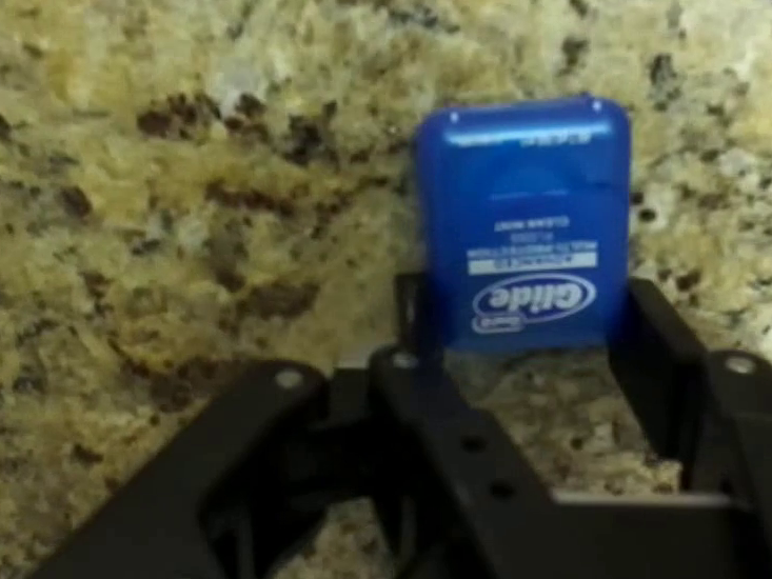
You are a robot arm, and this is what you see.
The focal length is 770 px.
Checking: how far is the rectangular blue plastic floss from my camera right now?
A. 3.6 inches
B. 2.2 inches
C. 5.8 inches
C
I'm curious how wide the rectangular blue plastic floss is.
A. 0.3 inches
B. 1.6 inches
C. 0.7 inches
B
